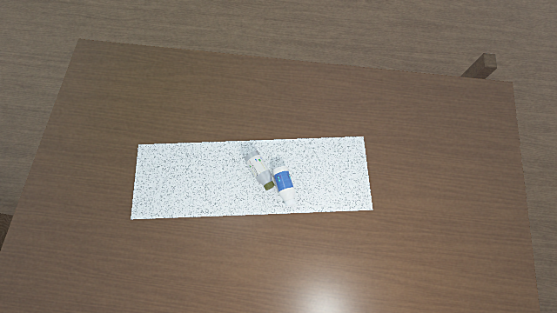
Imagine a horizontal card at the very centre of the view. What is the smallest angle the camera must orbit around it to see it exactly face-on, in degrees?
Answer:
18
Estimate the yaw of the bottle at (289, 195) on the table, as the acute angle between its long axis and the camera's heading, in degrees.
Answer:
16
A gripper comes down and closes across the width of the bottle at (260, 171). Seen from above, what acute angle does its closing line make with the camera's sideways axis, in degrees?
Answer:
30
